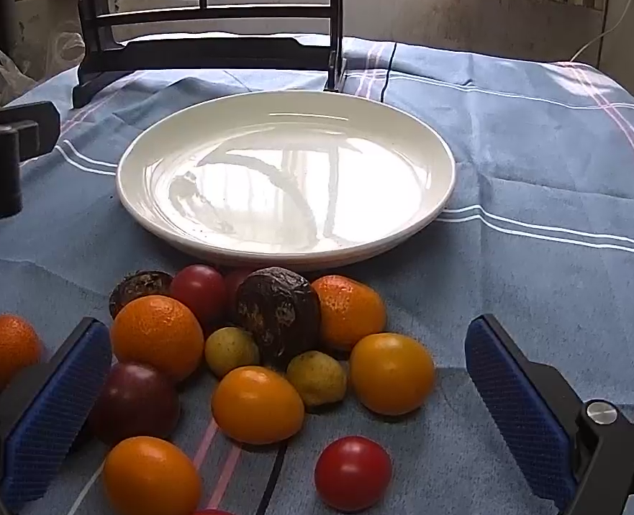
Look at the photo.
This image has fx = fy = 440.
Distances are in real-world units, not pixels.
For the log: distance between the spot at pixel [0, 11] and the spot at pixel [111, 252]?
approx. 1.573m
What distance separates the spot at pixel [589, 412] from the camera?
approx. 0.069m
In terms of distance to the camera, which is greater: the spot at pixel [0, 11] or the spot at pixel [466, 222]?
the spot at pixel [0, 11]
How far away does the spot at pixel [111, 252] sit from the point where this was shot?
approx. 0.282m
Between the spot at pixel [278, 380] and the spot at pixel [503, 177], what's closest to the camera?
the spot at pixel [278, 380]
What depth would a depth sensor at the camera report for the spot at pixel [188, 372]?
approx. 0.198m
